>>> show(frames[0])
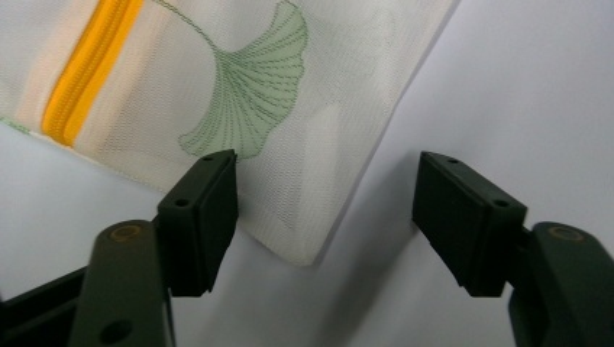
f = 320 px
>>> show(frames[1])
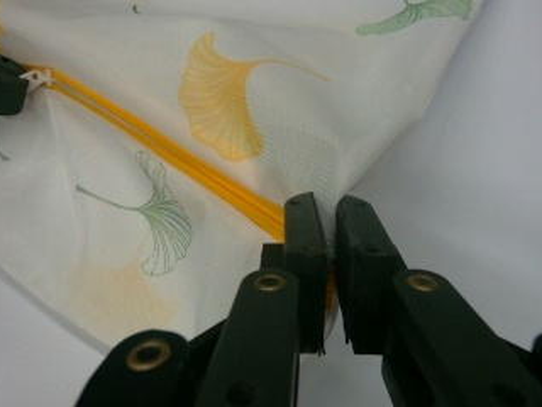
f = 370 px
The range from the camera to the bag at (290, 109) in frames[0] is 10.5 centimetres.
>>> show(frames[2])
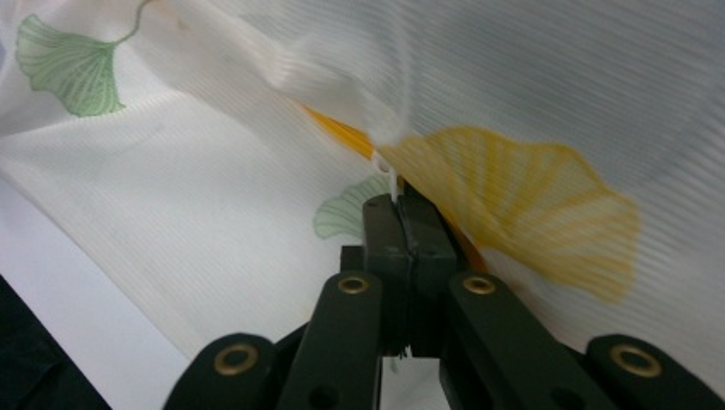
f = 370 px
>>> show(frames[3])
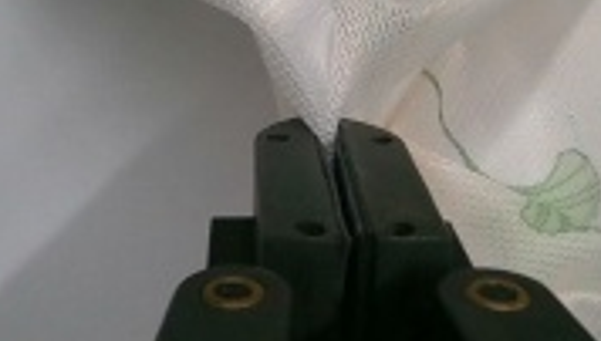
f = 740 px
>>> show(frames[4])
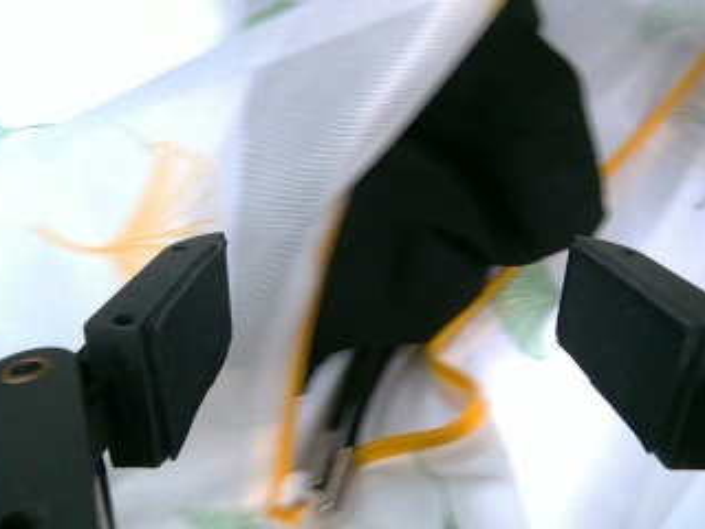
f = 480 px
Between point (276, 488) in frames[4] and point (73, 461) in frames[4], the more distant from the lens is point (276, 488) in frames[4].
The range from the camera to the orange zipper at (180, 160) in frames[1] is 16.3 centimetres.
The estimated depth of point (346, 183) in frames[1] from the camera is 11.0 centimetres.
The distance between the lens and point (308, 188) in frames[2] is 13.0 centimetres.
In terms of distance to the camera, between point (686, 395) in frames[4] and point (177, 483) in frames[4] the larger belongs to point (177, 483) in frames[4].
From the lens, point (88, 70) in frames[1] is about 17.1 centimetres away.
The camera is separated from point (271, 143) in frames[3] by 10.9 centimetres.
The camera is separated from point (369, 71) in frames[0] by 10.2 centimetres.
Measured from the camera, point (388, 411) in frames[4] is 17.3 centimetres away.
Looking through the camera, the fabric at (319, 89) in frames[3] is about 12.0 centimetres away.
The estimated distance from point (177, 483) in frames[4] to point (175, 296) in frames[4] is 11.7 centimetres.
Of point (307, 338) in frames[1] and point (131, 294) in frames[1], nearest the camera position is point (307, 338) in frames[1].
